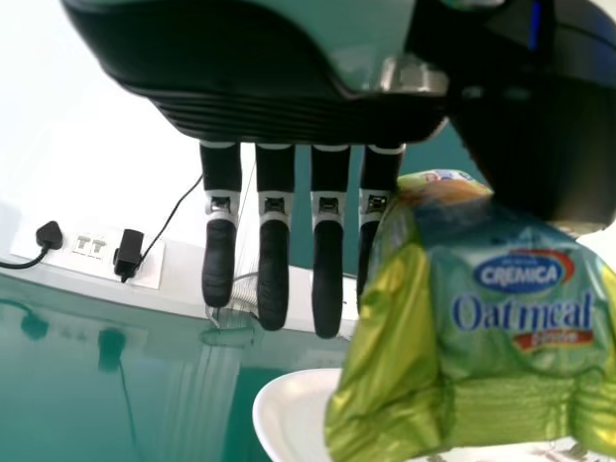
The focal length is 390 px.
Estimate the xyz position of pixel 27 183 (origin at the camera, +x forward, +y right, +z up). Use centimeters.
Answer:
(46.7, -40.0, 6.5)

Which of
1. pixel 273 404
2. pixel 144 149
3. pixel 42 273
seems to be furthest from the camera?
pixel 144 149

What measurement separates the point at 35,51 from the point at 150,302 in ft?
1.411

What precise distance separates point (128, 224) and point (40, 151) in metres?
0.174

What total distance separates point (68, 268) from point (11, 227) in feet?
0.346

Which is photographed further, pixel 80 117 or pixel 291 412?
pixel 80 117

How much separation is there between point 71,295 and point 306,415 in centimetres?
31.6

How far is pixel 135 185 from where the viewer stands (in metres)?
0.545

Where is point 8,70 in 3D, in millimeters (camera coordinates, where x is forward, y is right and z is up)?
(456, -457, 241)

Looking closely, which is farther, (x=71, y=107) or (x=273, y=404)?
(x=71, y=107)

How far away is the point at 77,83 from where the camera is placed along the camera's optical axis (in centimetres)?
50.7

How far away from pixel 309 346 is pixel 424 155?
1.648 feet

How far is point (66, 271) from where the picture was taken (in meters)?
0.425

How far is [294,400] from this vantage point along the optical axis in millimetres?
290

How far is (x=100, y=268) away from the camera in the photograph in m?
0.452

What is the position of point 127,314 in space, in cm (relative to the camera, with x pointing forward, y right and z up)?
(43.2, -21.6, -10.1)

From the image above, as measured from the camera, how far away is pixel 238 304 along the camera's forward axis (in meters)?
0.588

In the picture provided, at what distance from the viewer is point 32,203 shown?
462 mm

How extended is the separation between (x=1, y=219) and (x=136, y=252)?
20.4cm

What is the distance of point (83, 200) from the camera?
0.507 m

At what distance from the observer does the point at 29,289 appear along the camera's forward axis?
37.6cm

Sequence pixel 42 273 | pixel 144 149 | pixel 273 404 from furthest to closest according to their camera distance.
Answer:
pixel 144 149 > pixel 42 273 > pixel 273 404
